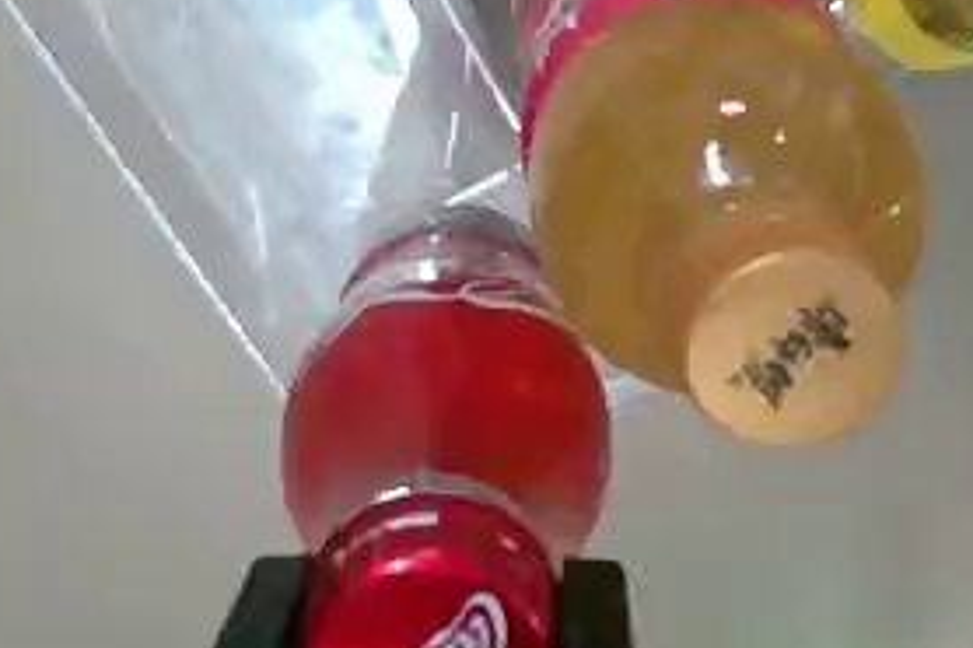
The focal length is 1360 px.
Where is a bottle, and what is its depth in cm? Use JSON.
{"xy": [729, 204], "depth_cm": 19.3}
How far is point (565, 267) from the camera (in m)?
0.216
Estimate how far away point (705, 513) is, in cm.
53.4
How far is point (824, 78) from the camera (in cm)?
22.6
